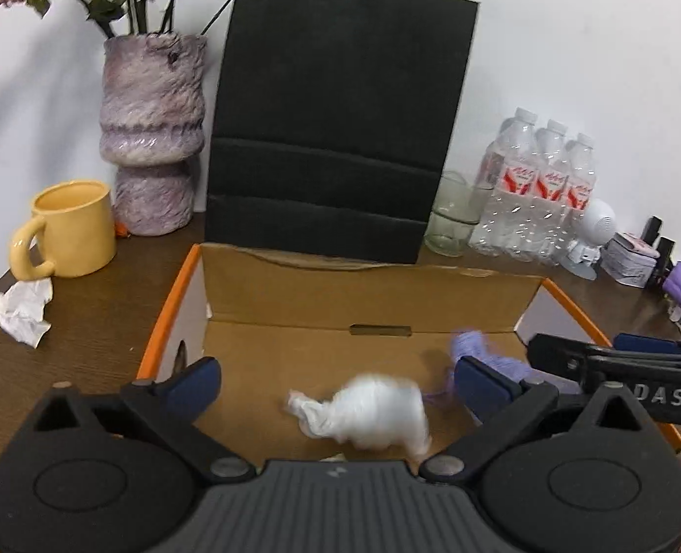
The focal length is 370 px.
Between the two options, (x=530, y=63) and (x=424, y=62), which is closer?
(x=424, y=62)

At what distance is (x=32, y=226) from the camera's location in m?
0.254

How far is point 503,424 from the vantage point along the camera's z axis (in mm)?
73

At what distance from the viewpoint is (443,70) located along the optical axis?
32.6 cm

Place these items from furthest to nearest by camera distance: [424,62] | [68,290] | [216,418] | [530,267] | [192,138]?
[530,267] → [192,138] → [424,62] → [68,290] → [216,418]

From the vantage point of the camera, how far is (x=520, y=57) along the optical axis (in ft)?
1.354

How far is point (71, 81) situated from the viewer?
1.233ft

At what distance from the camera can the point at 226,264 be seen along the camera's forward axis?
0.278 meters

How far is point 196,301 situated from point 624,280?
0.708m

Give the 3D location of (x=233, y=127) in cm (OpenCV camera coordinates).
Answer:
(-11.0, -15.3, 34.5)

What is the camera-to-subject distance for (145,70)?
292mm

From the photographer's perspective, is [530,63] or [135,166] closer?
[135,166]

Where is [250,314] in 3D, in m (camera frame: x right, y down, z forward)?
(-0.076, 0.033, 0.303)

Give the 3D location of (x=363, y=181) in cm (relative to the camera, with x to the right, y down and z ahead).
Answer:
(2.5, -10.3, 38.8)

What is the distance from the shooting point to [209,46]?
369mm

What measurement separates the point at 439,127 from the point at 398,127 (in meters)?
0.045

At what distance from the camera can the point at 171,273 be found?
353 millimetres

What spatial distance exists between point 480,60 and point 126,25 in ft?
1.484

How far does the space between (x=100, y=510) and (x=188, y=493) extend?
0.016 m

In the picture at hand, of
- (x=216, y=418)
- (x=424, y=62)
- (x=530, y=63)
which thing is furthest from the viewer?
(x=530, y=63)

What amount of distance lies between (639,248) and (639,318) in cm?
15.6

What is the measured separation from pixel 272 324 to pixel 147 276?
14.8 cm

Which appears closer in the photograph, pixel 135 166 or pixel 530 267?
pixel 135 166
